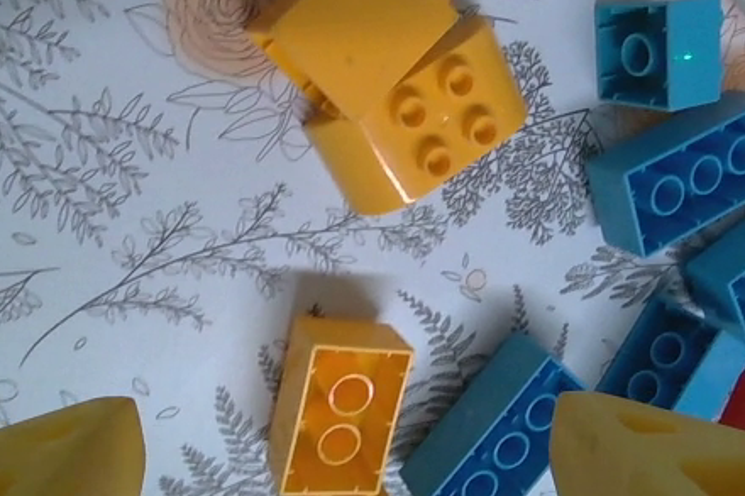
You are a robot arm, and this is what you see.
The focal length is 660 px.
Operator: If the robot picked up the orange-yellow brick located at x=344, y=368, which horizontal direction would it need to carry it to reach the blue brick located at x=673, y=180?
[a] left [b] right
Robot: [b]
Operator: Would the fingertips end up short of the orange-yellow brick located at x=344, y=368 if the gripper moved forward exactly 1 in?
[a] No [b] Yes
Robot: [b]
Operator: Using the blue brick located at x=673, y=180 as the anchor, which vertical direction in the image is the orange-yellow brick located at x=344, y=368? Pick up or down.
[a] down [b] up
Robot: [a]
